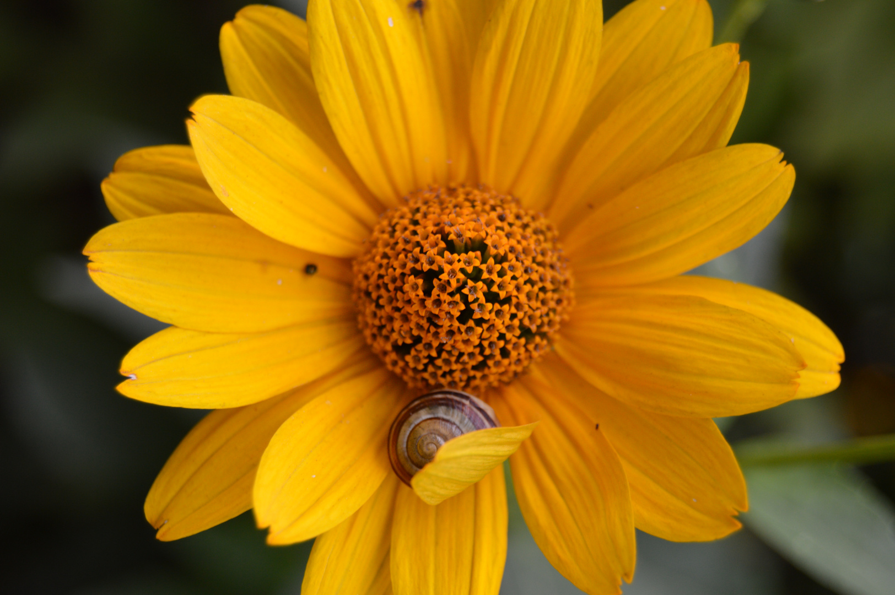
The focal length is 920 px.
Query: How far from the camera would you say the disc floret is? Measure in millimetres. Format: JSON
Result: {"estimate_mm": 84}
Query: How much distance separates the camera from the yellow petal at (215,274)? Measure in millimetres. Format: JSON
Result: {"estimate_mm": 82}
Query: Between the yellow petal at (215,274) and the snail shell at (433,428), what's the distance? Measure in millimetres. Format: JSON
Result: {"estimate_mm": 24}
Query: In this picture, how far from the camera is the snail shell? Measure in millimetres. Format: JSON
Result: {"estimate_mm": 76}
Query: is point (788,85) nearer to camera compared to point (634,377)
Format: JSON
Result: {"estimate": false}
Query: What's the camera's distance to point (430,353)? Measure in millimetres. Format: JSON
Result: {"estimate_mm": 84}
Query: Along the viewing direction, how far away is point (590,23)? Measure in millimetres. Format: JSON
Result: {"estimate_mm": 78}
